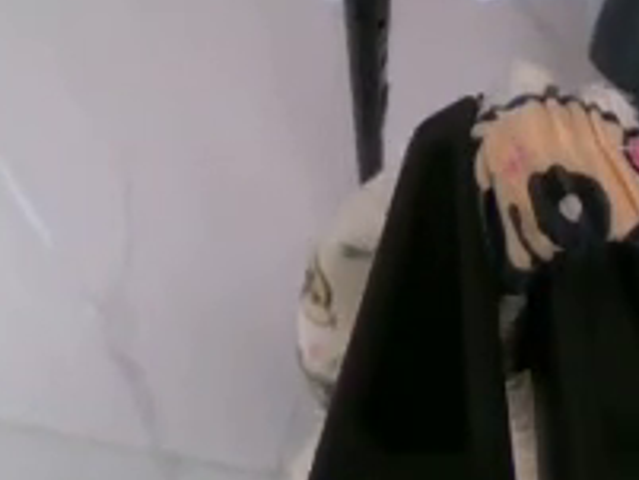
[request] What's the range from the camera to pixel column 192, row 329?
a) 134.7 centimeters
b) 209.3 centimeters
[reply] a) 134.7 centimeters
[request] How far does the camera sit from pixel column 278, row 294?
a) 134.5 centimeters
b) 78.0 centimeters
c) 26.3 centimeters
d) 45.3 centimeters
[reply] a) 134.5 centimeters
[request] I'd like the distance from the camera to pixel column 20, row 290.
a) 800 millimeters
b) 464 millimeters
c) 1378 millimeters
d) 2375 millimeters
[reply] c) 1378 millimeters
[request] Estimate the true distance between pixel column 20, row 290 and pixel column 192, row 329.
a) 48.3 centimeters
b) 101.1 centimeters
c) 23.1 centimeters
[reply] c) 23.1 centimeters
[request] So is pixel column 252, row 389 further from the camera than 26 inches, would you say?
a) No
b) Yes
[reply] b) Yes
